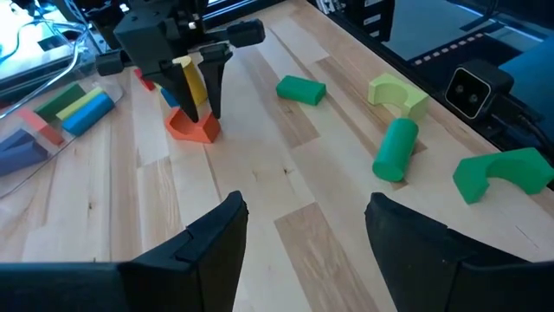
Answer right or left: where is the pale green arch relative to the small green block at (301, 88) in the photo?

right

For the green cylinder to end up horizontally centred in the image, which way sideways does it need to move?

left

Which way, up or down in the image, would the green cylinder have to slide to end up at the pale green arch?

up

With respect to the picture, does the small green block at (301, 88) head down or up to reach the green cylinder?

down

